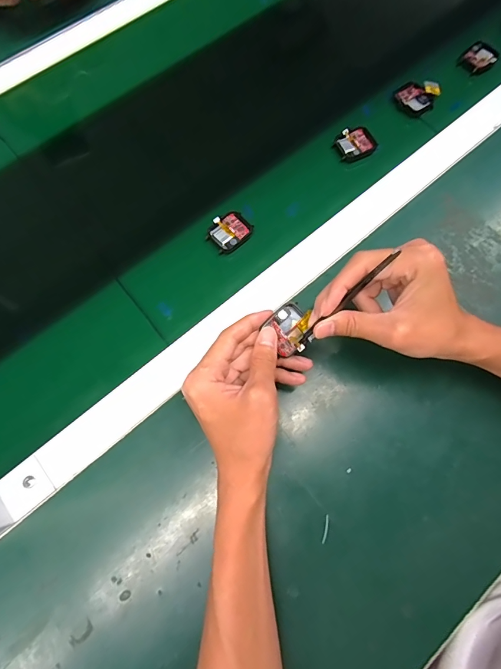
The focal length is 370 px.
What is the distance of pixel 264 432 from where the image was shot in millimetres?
279

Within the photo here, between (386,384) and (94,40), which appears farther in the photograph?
(94,40)

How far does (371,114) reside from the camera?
46.0 cm

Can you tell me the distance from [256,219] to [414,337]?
0.709ft

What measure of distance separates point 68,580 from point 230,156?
5.066 ft

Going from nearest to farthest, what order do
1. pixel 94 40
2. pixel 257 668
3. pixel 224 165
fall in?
pixel 257 668, pixel 94 40, pixel 224 165

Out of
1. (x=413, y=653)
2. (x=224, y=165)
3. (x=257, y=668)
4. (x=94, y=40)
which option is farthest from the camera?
(x=224, y=165)

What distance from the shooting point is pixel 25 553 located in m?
0.31

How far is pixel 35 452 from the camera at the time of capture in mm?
338

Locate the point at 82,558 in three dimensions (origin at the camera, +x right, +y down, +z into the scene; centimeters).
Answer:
(-14.1, 18.7, 31.0)

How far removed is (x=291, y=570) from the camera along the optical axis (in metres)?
0.31

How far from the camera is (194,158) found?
1.49m

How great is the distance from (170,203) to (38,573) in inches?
56.90

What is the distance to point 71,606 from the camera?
30.1 centimetres

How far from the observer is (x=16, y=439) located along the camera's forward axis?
348 millimetres

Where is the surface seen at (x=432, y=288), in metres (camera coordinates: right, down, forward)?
(0.135, -0.034, 0.275)

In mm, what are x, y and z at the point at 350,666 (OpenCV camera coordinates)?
(78, 259, 290)

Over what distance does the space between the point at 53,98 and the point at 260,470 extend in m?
0.65

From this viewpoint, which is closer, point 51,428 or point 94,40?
point 51,428

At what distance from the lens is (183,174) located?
4.942 ft

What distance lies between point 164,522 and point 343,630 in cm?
16.9

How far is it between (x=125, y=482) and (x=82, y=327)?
0.692ft

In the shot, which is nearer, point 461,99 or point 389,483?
point 389,483
